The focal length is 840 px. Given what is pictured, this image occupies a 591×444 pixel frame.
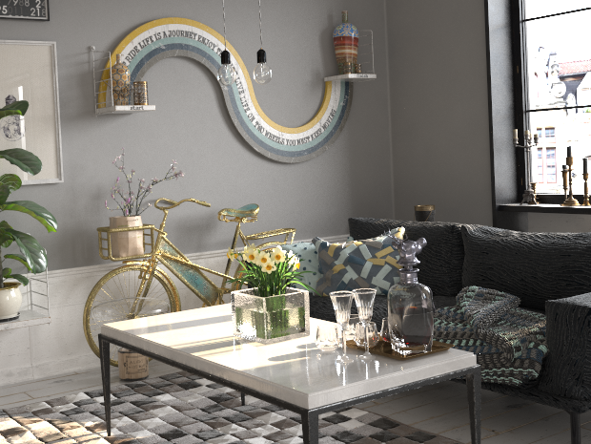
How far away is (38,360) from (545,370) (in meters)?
2.77

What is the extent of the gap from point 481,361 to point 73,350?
2455 millimetres

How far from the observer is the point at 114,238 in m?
4.78

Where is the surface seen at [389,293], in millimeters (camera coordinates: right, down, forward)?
(316, 241, 2899)

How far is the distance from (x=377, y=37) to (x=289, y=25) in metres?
0.81

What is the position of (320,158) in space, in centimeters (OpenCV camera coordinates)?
(18, -45, 592)

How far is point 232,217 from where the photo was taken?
18.0 feet

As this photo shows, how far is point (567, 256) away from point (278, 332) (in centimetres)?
151

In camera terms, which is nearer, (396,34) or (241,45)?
(241,45)

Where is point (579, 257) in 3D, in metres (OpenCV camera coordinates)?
(1.25, 0.15, 3.84)

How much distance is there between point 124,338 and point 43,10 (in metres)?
2.19

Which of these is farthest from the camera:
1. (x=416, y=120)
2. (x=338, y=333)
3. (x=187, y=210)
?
(x=416, y=120)

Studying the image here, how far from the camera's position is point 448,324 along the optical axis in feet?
12.5

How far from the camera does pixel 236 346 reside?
3.09 metres

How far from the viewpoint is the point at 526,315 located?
3685 millimetres

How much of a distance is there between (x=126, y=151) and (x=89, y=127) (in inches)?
10.8

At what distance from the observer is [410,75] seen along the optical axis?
20.0ft

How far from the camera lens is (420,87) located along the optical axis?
237 inches

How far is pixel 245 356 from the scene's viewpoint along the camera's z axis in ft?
9.62

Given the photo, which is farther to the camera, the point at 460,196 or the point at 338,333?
the point at 460,196

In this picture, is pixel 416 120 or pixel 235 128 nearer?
pixel 235 128

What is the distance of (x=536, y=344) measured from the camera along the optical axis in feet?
11.2

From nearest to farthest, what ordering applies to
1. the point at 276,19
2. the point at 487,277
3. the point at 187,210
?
the point at 487,277
the point at 187,210
the point at 276,19
